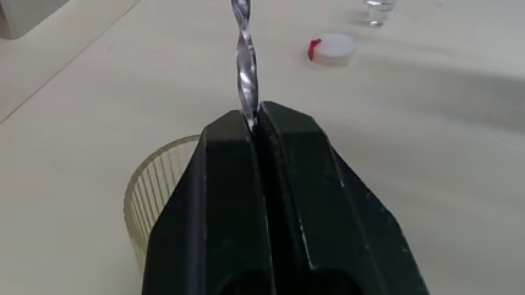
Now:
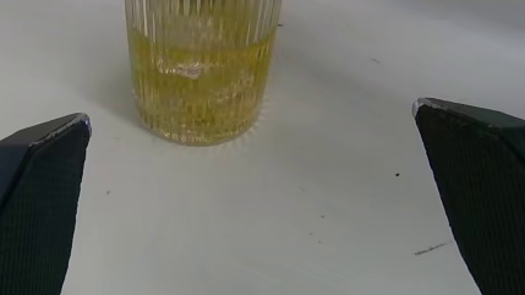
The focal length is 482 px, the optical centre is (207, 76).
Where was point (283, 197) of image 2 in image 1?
out of view
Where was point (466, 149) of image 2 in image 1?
on the gripper
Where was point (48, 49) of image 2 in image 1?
[64, 275]
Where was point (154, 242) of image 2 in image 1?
out of view
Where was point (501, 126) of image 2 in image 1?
on the gripper
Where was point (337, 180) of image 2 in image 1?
out of view
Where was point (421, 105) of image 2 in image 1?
on the gripper
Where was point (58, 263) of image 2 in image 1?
on the gripper
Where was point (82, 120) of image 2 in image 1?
on the gripper
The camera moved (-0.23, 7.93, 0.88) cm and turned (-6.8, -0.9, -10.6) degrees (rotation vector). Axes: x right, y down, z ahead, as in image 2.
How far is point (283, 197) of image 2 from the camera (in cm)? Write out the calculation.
Same point in image 1: out of view, so can't triangulate
Depth by eye: about 21.6 cm
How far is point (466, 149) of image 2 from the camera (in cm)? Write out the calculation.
Same point in image 1: it moves with the camera, so can't triangulate
Depth by eye: about 8.2 cm
